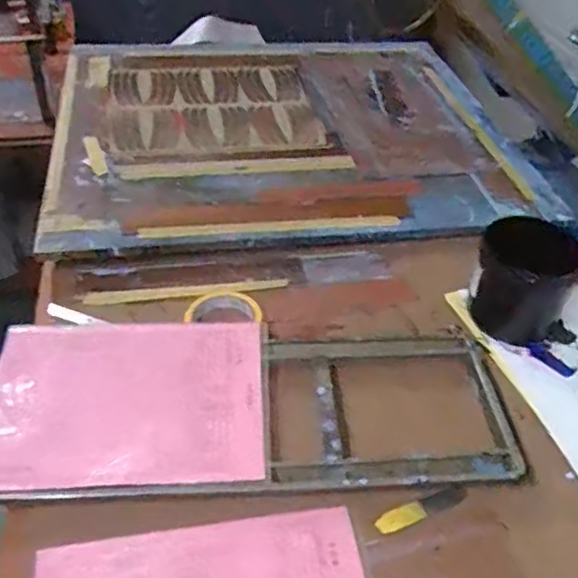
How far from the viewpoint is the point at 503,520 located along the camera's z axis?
2.041ft

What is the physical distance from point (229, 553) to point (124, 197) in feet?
1.832

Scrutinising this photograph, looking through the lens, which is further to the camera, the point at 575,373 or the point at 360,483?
the point at 575,373

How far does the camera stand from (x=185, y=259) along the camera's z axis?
2.962 ft

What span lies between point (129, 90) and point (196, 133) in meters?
0.274

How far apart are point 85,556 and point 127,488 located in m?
0.070

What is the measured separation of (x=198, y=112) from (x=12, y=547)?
0.840 m

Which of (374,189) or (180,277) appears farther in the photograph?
(374,189)

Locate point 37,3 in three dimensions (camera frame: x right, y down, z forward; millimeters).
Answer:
(-749, -850, 1885)

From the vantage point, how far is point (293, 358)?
0.754 m

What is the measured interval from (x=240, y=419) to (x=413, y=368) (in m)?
0.219

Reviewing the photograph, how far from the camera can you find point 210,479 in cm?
62.8

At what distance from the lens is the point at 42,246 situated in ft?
2.843

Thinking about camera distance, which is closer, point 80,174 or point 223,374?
point 223,374

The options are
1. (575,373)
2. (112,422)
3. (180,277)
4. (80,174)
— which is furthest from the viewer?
(80,174)

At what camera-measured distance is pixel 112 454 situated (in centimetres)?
64.4

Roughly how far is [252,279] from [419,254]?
0.834 ft

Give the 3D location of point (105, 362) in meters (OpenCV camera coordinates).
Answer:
(-0.210, 0.084, 0.725)

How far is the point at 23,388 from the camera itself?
699mm

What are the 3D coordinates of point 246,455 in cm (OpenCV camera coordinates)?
(-4.3, 17.0, 64.5)

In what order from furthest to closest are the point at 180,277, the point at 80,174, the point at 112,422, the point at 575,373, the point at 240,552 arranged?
the point at 80,174
the point at 180,277
the point at 575,373
the point at 112,422
the point at 240,552

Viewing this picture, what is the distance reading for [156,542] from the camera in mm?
600

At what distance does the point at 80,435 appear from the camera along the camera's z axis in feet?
2.164
